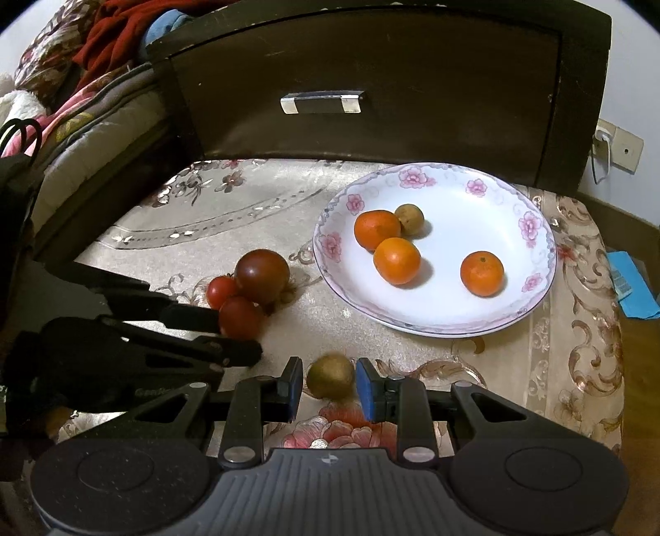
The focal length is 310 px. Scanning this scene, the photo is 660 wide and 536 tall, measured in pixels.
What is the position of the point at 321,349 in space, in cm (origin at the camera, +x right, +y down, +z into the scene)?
(-0.7, 4.0, 20.5)

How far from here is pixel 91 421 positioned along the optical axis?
0.19m

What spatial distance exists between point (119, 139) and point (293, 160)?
0.895ft

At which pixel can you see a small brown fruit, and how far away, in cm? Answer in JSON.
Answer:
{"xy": [330, 375], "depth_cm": 15.4}

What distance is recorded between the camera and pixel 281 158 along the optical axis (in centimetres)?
36.9

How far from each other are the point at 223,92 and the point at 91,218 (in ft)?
0.83

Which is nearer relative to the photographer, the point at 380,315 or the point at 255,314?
the point at 380,315

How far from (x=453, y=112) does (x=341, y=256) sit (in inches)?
6.99

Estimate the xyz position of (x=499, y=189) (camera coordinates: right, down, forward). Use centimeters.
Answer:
(14.6, -8.8, 22.8)

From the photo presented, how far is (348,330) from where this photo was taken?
210mm

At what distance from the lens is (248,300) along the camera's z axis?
0.22 m

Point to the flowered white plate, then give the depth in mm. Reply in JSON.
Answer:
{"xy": [532, 289], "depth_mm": 166}

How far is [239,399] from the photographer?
0.262 ft

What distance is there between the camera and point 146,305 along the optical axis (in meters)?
0.17

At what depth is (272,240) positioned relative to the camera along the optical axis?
28.4 centimetres

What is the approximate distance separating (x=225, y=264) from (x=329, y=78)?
0.707ft

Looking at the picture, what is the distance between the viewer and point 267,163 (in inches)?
14.30

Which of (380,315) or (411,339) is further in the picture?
(411,339)

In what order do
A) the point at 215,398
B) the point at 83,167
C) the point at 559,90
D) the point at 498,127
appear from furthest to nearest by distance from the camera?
the point at 83,167 → the point at 498,127 → the point at 559,90 → the point at 215,398
